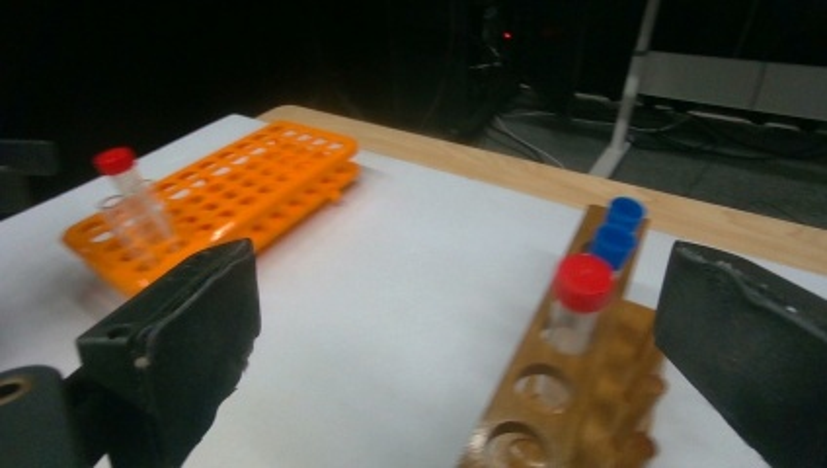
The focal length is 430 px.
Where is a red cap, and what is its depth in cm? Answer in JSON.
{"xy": [582, 285], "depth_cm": 15.1}
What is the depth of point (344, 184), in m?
0.431
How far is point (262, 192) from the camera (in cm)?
37.7
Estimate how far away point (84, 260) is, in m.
0.322
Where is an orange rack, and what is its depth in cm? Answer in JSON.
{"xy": [244, 192], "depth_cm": 37.0}
